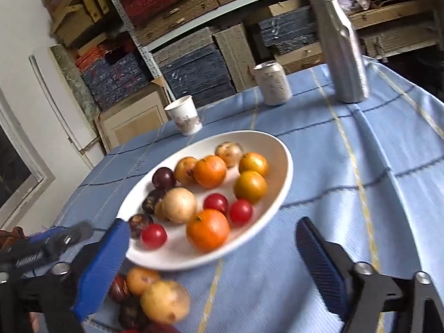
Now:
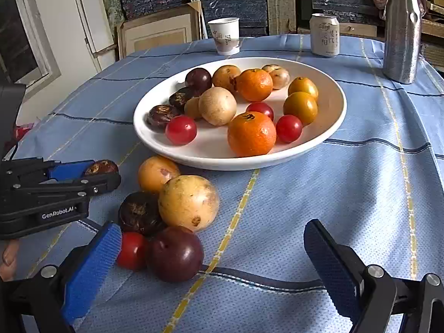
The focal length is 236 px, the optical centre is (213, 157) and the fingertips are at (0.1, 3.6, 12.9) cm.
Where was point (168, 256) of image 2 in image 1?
out of view
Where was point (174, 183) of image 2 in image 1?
[148, 292]
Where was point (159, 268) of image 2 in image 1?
out of view
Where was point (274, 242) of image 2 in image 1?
[241, 321]
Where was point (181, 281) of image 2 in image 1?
out of view
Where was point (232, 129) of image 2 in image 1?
[188, 232]
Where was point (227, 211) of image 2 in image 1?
[201, 300]
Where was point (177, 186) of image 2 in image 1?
[150, 294]
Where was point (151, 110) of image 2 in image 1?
[128, 221]
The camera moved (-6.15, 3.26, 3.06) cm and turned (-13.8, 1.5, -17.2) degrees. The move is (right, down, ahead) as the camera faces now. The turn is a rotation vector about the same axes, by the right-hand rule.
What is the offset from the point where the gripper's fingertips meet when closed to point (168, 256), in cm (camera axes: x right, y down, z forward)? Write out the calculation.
Same point in image 1: out of view, so can't triangulate
Estimated depth ≈ 13.5 cm
Right of the camera ≈ -2.8 cm
Down from the camera ≈ 6.2 cm
Offset = (right, down, depth) − fingertips = (-2.8, 6.2, 13.5) − (0.1, 3.6, 12.9) = (-2.9, 2.6, 0.6) cm
Between the fingers? no
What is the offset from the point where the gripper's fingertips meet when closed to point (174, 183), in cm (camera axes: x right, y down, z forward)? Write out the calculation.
Same point in image 1: (148, 292)
Lens distortion: too large to triangulate
Estimated depth ≈ 16.6 cm
Right of the camera = (x − centre x) × depth ÷ focal length = (174 − 213) × 16.6 ÷ 236 = -2.7 cm
Down from the camera = (y − centre y) × depth ÷ focal length = (183 − 157) × 16.6 ÷ 236 = 1.8 cm
Offset = (right, down, depth) − fingertips = (-2.7, 1.8, 16.6) − (0.1, 3.6, 12.9) = (-2.8, -1.8, 3.7) cm
Between the fingers? no
